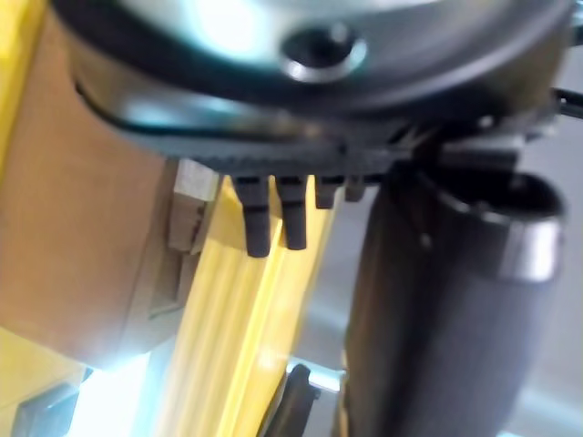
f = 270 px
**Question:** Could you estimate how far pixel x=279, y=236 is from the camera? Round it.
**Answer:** About 16 centimeters.

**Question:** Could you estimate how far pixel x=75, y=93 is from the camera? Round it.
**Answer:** About 39 centimeters.

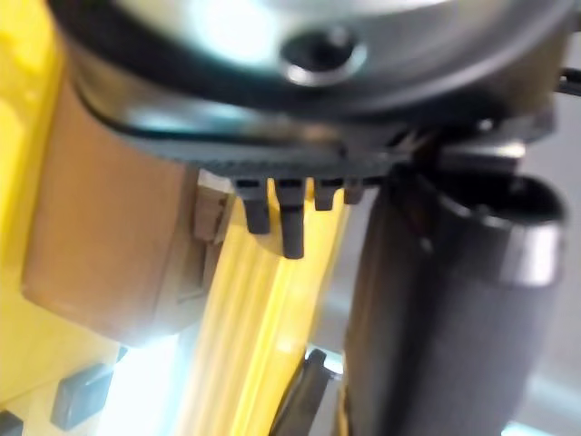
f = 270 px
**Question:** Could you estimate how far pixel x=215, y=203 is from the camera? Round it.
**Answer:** About 42 centimeters.

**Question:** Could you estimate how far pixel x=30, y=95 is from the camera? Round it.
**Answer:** About 44 centimeters.

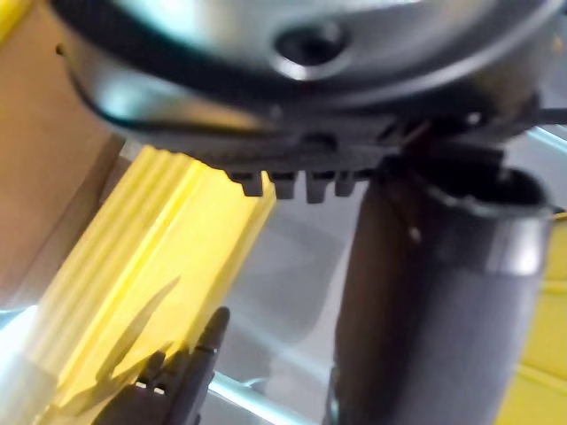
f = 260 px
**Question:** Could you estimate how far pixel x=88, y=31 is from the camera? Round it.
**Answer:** About 4 centimeters.

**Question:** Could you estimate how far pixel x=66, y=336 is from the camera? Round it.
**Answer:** About 15 centimeters.

